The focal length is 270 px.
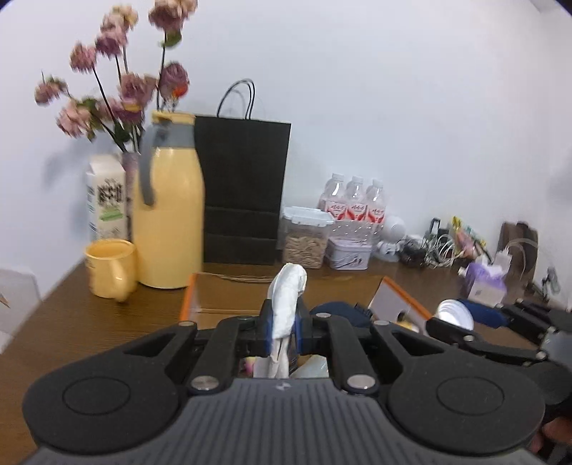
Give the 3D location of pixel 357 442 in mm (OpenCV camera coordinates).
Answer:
(14, 40, 40)

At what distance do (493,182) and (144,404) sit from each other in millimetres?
1233

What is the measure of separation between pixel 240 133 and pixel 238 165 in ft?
0.226

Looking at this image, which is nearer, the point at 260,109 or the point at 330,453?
the point at 330,453

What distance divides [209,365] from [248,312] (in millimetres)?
360

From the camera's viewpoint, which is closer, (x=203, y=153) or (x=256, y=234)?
(x=203, y=153)

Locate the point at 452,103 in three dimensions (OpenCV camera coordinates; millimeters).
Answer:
(587, -471, 702)

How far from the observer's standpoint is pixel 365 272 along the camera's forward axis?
65.6 cm

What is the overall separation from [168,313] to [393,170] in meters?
0.703

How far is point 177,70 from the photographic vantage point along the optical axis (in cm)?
40.2

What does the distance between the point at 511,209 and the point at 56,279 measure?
6.114ft

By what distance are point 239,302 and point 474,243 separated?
870 millimetres

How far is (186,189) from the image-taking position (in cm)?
42.4

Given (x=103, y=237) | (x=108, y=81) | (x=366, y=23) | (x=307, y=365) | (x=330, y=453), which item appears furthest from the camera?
(x=366, y=23)

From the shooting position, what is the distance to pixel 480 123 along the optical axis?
746mm

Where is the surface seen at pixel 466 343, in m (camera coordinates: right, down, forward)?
(0.134, 0.076, 0.151)

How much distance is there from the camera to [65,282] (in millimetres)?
386

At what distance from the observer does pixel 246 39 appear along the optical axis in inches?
21.47

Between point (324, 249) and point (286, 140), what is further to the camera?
point (324, 249)

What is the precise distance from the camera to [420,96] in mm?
677

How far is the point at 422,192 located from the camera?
30.92 inches

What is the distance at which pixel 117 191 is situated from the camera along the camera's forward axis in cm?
46.5

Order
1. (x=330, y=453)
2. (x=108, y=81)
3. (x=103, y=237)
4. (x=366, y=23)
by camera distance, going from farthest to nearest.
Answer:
(x=366, y=23)
(x=108, y=81)
(x=103, y=237)
(x=330, y=453)
